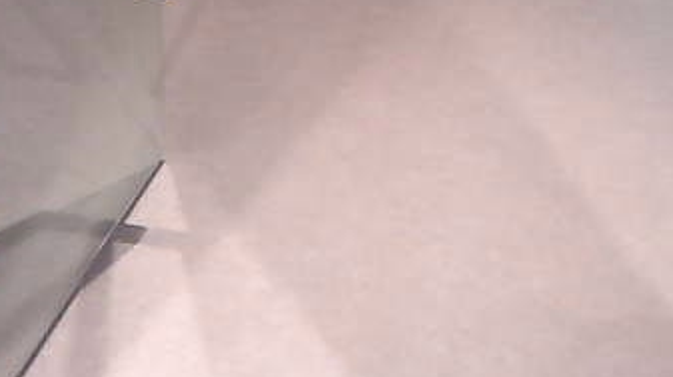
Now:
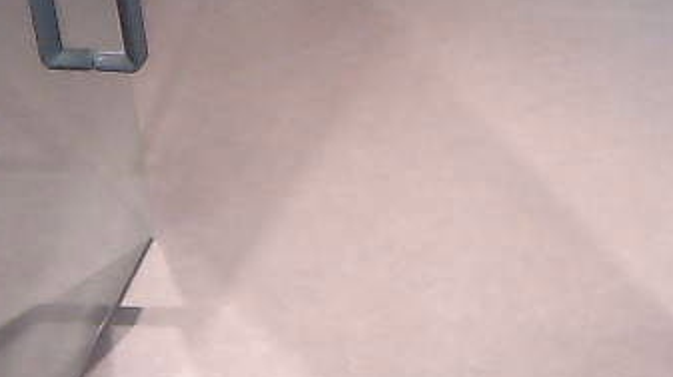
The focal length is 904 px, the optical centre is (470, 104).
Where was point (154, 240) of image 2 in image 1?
[165, 163]
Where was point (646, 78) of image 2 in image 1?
[669, 67]
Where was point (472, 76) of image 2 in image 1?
[496, 42]
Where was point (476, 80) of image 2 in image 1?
[499, 47]
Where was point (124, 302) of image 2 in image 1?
[129, 219]
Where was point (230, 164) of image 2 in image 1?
[246, 98]
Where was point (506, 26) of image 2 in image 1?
out of view
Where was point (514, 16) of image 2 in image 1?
out of view
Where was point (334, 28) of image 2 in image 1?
out of view
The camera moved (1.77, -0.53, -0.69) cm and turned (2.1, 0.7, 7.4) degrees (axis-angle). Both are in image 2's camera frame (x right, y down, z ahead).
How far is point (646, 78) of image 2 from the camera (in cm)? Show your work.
In image 1: (669, 67)
Lens distortion: small
Without the rotation = (669, 67) rotated by (-2.1, -0.7, -7.4) degrees = (653, 76)
Parallax in x = 653 - 646 = 7 px, too small to triangulate
Depth ≈ 214.1 cm
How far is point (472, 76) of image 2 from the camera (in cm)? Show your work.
In image 1: (496, 42)
Lens distortion: small
Without the rotation = (496, 42) rotated by (-2.1, -0.7, -7.4) degrees = (479, 73)
Parallax in x = 479 - 472 = 7 px, too small to triangulate
Depth ≈ 211.4 cm
